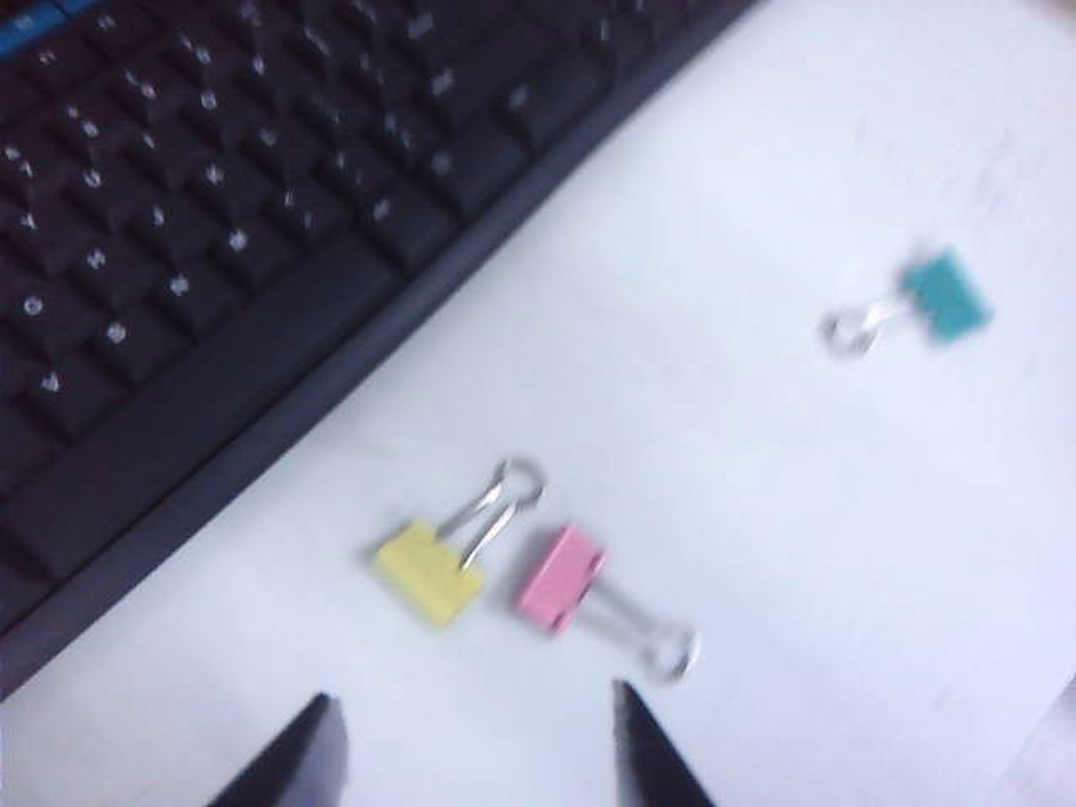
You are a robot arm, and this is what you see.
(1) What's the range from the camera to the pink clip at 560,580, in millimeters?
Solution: Approximately 196 mm.
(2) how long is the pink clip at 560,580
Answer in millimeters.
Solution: 28 mm end to end.
